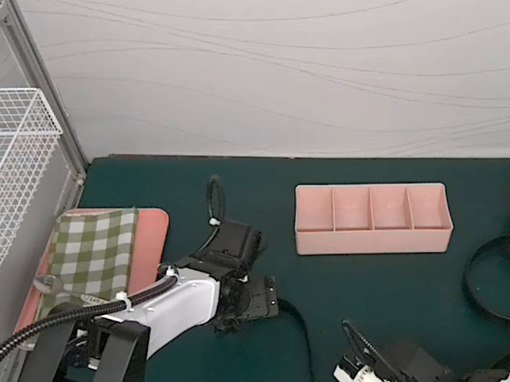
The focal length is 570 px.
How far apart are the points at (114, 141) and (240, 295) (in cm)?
64.7
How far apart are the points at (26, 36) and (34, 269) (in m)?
0.417
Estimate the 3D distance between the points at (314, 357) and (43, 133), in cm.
54.0
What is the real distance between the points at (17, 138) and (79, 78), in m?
0.434
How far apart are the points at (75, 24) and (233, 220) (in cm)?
51.5
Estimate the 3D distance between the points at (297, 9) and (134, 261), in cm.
54.8
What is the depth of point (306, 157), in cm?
126.0
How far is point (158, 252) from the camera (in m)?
1.076
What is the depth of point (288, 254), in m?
1.084
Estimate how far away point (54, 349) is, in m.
0.498
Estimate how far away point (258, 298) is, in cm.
88.3
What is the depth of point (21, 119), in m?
0.724
